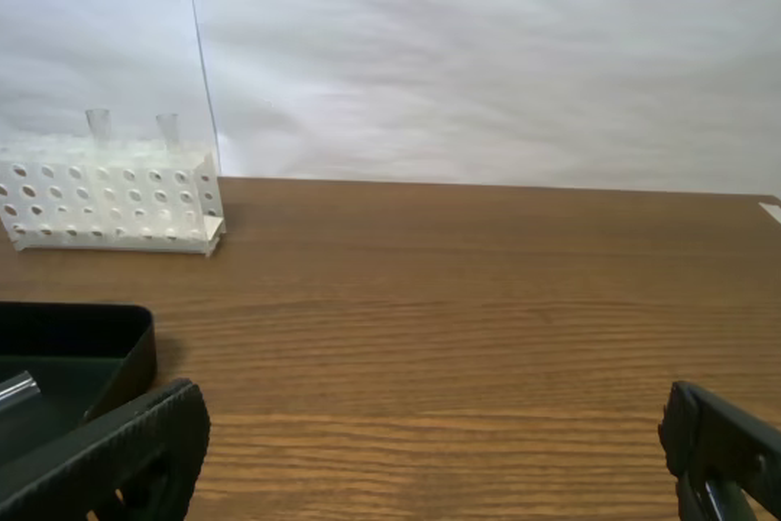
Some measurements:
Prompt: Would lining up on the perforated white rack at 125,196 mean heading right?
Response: Nope

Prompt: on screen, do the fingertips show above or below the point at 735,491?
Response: The fingertips appear above the point at 735,491 in the picture.

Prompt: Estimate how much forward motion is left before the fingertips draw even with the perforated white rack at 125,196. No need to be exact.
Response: Looking down the gripper's axis, the fingertips are behind the perforated white rack at 125,196 by 32 cm.

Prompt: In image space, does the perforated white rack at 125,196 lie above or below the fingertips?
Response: In the 2D image, the perforated white rack at 125,196 is above the fingertips.

